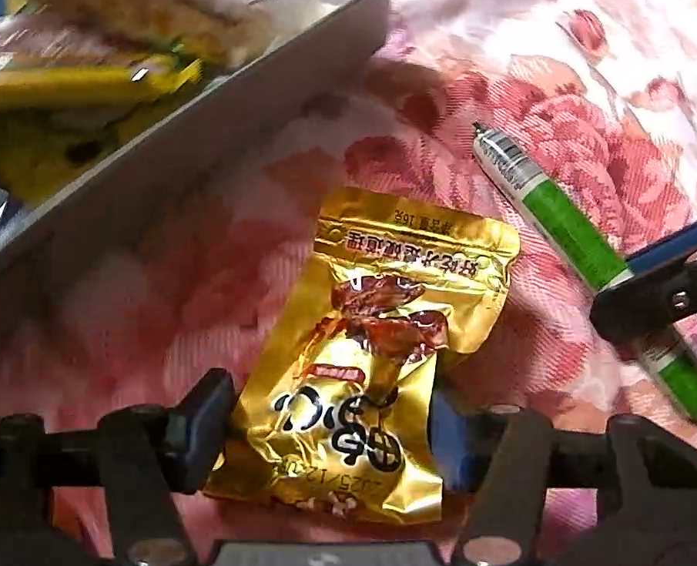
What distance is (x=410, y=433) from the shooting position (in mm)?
132

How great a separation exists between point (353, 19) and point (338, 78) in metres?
0.028

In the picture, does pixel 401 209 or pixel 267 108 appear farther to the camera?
pixel 267 108

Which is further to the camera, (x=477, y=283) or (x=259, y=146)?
(x=259, y=146)

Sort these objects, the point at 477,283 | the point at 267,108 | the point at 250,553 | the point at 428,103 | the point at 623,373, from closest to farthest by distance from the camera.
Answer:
1. the point at 250,553
2. the point at 477,283
3. the point at 623,373
4. the point at 267,108
5. the point at 428,103

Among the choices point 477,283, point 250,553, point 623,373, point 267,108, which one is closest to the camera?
point 250,553

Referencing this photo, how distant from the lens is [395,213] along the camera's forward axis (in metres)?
0.161

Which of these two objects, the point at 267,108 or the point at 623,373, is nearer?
the point at 623,373

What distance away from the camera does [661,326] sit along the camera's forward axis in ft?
0.502

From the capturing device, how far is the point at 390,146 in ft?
0.698

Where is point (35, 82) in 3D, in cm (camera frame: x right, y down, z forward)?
(-10.1, -6.4, 15.7)

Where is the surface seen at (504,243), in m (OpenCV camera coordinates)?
(0.044, -0.011, 0.155)

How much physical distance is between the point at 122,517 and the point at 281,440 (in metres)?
0.069

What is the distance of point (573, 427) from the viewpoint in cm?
16.4

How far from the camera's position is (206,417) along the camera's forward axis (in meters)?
0.111

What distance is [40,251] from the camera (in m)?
0.149

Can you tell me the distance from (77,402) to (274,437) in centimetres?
6.6

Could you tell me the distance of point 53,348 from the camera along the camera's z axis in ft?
0.529

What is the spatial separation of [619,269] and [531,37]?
0.139m

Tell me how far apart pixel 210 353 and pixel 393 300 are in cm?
5.9

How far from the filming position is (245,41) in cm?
19.0

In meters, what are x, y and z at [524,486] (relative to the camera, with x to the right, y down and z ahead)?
(0.025, 0.029, 0.075)
